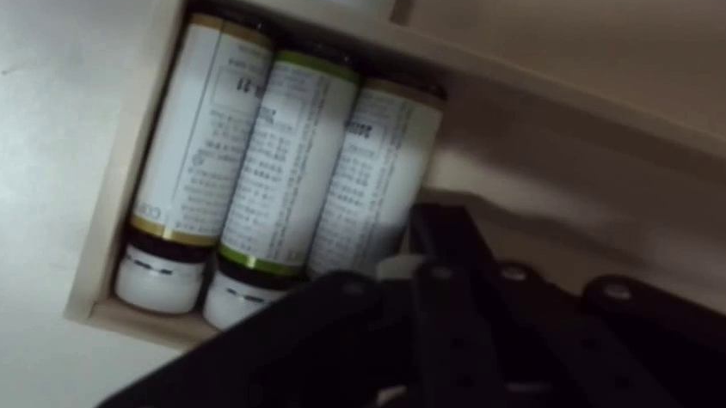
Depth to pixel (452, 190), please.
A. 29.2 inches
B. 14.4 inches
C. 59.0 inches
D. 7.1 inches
D. 7.1 inches
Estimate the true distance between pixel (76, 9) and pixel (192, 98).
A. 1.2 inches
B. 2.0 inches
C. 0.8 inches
B. 2.0 inches
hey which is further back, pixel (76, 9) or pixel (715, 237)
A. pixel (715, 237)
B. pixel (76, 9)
A. pixel (715, 237)
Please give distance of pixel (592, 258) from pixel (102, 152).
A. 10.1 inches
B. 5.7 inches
B. 5.7 inches
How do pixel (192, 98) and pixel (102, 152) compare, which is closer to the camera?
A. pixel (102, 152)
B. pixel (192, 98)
B. pixel (192, 98)
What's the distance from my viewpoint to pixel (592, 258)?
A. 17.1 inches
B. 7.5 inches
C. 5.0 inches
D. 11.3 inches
B. 7.5 inches
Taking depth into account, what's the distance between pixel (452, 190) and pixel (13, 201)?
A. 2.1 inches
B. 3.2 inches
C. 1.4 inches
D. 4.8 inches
D. 4.8 inches
